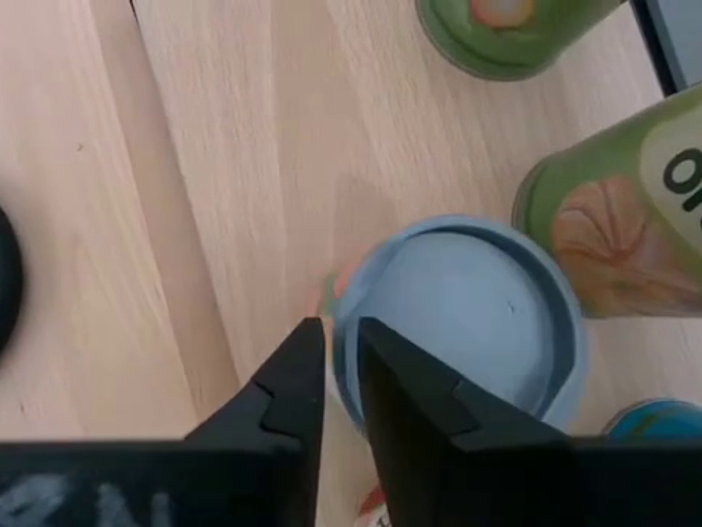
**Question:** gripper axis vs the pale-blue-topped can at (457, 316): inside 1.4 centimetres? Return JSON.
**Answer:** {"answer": false}

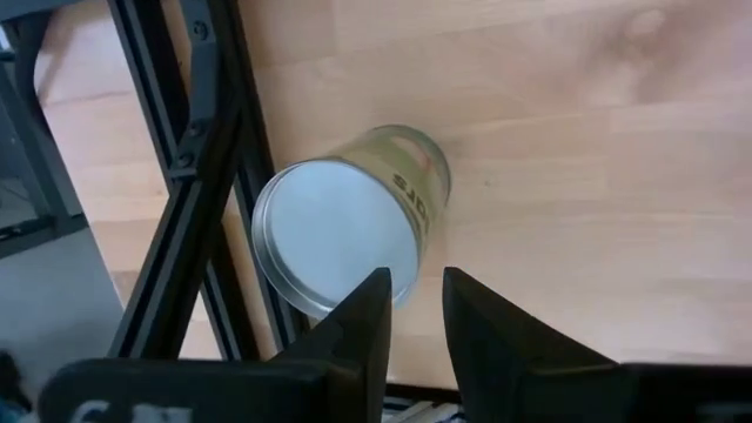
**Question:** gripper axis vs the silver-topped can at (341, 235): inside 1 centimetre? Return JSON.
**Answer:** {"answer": false}

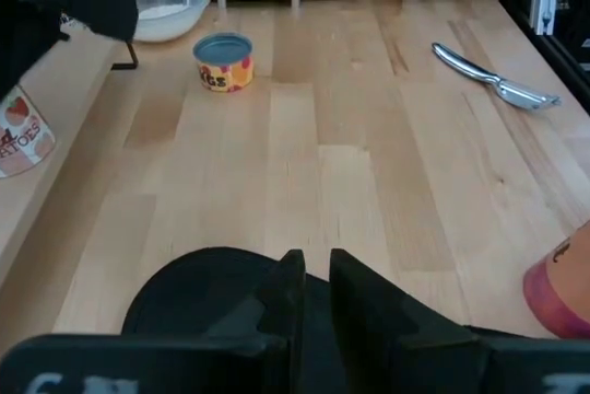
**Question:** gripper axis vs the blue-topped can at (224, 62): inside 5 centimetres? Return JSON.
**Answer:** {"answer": false}

